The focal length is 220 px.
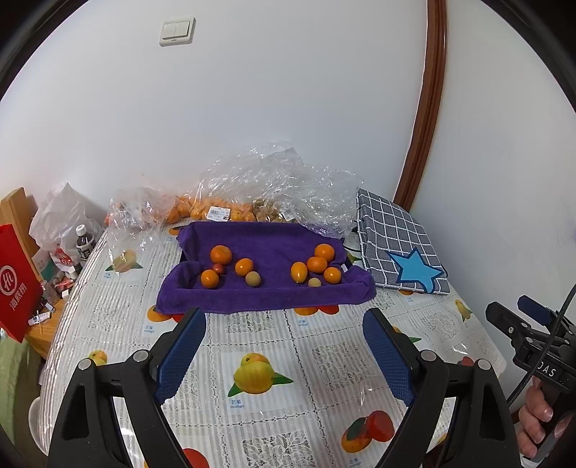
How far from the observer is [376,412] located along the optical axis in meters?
0.22

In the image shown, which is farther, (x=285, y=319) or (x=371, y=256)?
(x=371, y=256)

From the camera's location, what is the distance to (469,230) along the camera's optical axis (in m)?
0.49

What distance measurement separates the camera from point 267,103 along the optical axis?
0.50 metres

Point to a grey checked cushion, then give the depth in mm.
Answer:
(396, 245), 528 mm

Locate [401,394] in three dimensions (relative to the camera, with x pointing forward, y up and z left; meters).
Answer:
(0.062, -0.055, -0.044)

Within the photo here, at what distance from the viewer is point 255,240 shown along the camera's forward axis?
498mm

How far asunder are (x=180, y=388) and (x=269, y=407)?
116 mm

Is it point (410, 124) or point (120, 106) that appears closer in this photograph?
point (120, 106)

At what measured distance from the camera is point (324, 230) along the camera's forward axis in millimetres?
512

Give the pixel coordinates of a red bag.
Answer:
(16, 284)

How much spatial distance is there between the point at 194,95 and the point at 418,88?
0.73 m

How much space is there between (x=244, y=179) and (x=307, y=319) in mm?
392

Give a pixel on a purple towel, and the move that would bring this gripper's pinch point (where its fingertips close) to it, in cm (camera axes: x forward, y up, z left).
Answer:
[266, 299], offset (21.5, -4.4, 2.8)

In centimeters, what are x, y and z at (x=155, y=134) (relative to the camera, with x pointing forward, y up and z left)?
(46.9, 31.3, 35.2)

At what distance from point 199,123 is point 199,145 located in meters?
0.07

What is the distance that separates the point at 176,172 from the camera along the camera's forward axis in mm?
548

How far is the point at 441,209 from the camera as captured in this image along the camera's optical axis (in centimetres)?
59.7

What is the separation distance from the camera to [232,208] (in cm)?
53.9

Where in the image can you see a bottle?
[85, 241]
